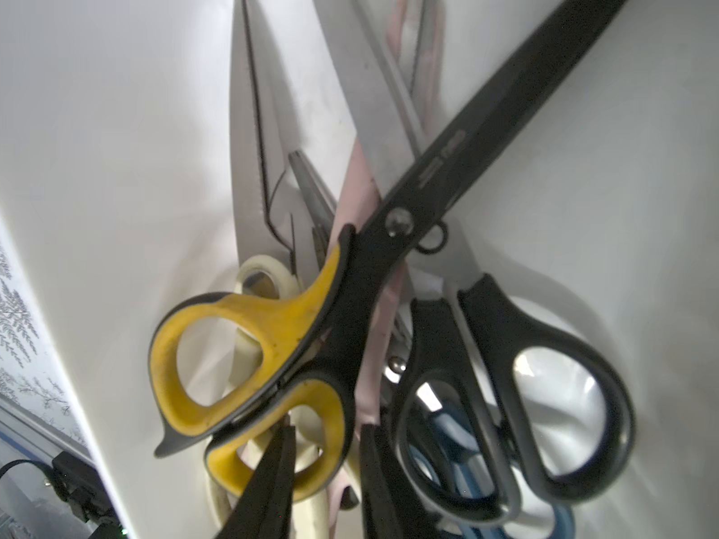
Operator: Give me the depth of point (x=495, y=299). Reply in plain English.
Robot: 8.2 centimeters, roughly.
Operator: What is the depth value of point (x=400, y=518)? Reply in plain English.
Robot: About 6.1 centimeters.
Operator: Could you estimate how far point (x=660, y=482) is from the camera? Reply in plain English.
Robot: 11.5 centimeters.
